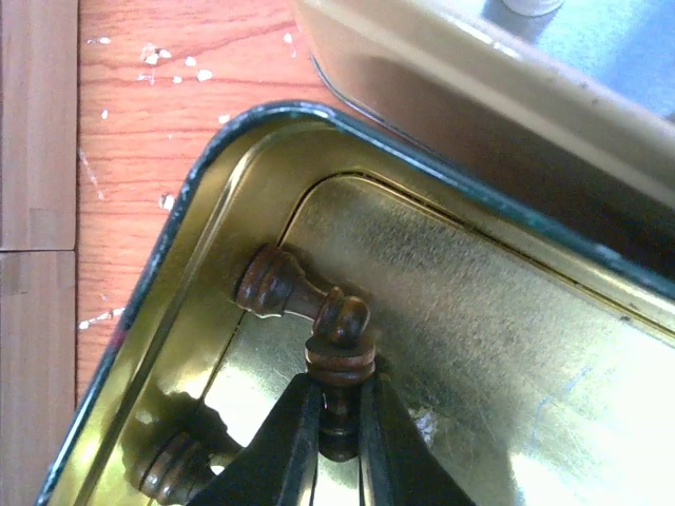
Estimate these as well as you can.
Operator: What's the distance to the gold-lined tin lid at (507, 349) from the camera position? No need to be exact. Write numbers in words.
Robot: Four inches
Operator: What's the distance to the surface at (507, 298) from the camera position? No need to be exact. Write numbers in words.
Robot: Four inches
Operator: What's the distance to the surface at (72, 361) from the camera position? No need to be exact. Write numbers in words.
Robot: Four inches
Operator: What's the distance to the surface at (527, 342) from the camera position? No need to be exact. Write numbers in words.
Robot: Four inches
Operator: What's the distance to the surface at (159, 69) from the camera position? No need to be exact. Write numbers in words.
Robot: Four inches
